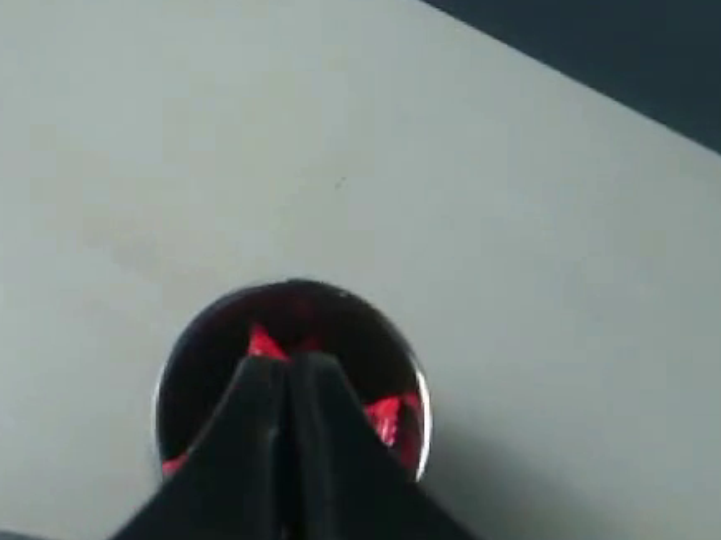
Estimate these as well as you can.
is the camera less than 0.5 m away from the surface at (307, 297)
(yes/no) Yes.
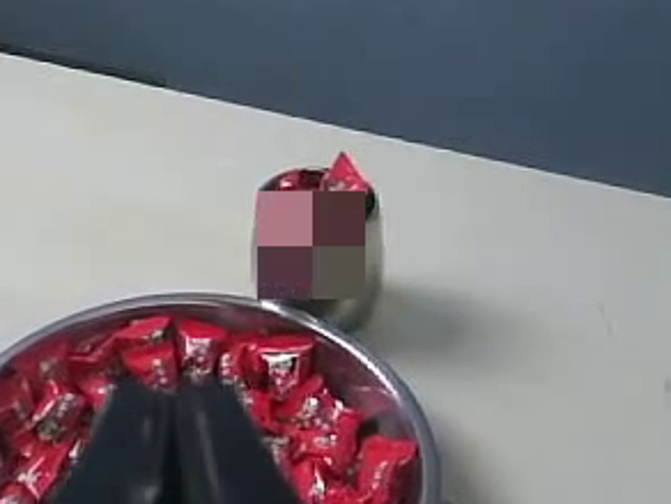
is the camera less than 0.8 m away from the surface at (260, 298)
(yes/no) Yes.
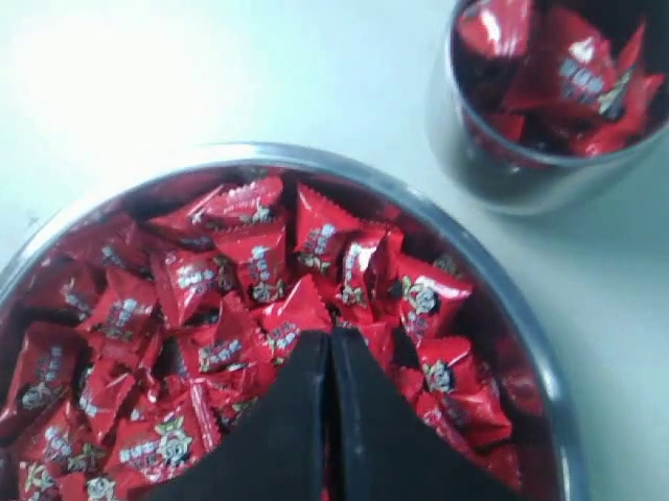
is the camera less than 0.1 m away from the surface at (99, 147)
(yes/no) No.
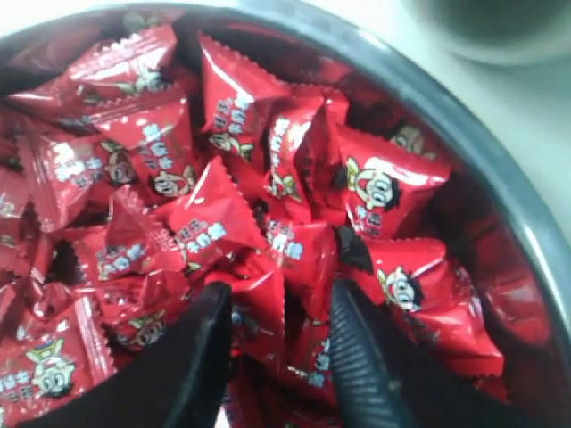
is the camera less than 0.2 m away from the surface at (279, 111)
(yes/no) Yes.
